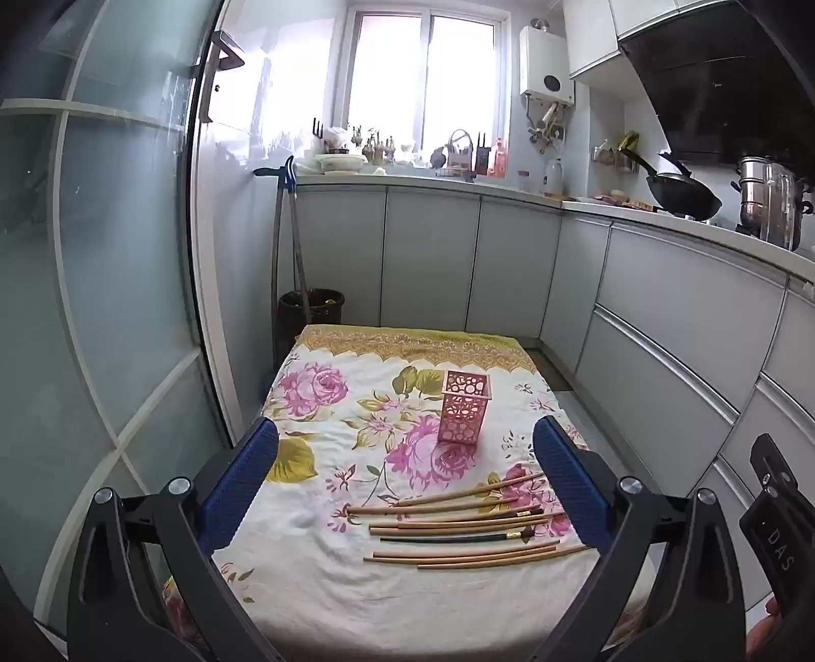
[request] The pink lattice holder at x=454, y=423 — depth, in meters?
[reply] 0.49 meters
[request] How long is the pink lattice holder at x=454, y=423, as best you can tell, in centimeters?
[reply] 12 centimeters
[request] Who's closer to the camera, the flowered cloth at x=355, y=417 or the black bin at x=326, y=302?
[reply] The flowered cloth
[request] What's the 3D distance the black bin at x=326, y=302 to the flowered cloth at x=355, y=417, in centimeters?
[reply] 66 centimeters
